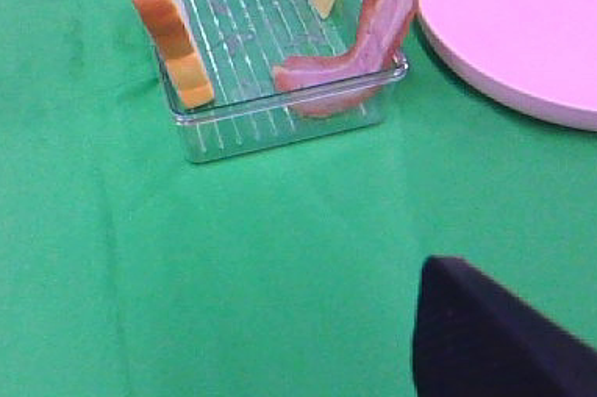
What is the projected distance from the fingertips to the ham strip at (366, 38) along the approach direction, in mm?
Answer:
333 mm
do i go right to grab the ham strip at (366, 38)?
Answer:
yes
